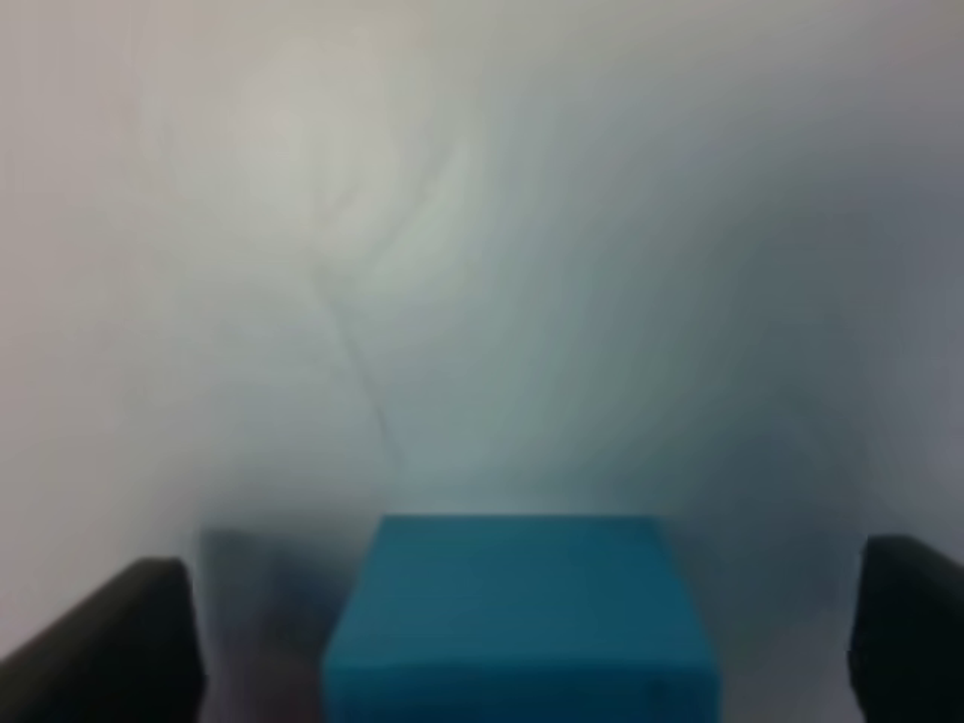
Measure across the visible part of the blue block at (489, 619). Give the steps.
Physical span ≈ 4.0 cm
Edges: (341, 619), (698, 619)
Span in pixels = 698 − 341 = 357 px
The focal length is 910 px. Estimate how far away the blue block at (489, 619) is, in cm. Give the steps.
Depth = focal length × physical span ÷ span in pixels = 910 × 4.0 ÷ 357 = 10.2 cm
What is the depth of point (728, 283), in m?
0.124
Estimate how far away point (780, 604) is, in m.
0.133
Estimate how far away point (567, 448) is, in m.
0.129
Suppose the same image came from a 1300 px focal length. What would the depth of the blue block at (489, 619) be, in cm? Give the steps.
Depth = focal length × physical span ÷ span in pixels = 1300 × 4.0 ÷ 357 = 14.6 cm
